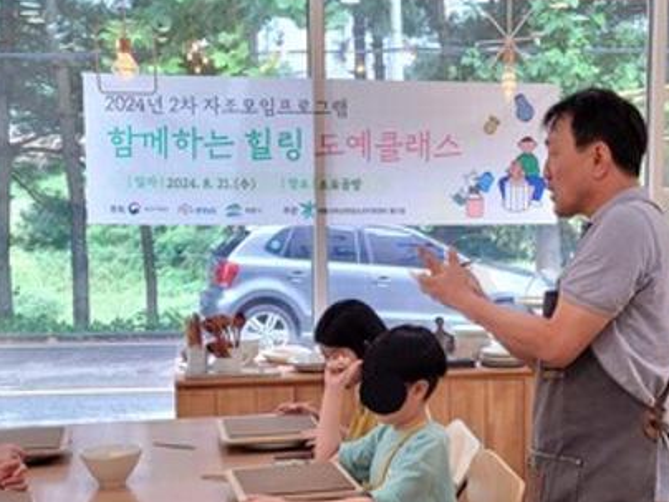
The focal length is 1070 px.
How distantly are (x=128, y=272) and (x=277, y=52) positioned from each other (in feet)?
3.32

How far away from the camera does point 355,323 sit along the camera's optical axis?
2.55m

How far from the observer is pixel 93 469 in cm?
223

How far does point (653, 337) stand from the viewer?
2059 millimetres

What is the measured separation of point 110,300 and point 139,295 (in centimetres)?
11

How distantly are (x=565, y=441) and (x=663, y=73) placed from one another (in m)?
2.61

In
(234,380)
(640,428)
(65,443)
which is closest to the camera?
(640,428)

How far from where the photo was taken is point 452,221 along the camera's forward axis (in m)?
4.24

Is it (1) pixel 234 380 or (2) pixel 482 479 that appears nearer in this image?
(2) pixel 482 479

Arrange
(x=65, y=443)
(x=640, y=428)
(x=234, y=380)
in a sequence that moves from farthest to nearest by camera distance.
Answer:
(x=234, y=380), (x=65, y=443), (x=640, y=428)

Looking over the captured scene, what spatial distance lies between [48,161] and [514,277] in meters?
1.85

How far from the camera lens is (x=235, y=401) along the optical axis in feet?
12.3

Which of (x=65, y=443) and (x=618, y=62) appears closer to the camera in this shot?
(x=65, y=443)

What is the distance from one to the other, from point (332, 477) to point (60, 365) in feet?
7.45

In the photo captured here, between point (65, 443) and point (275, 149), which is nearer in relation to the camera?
point (65, 443)

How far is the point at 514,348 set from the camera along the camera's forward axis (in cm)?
210

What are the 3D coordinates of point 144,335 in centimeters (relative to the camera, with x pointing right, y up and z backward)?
(-73, -33, -418)

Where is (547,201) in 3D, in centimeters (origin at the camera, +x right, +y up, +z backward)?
(85, 20, -426)

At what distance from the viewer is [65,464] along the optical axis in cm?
250

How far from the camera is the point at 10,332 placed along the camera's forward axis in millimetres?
4137

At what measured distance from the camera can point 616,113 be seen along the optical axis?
2070 mm

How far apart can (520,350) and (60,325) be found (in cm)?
251

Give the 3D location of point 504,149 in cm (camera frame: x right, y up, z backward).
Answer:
(67, 40, -422)
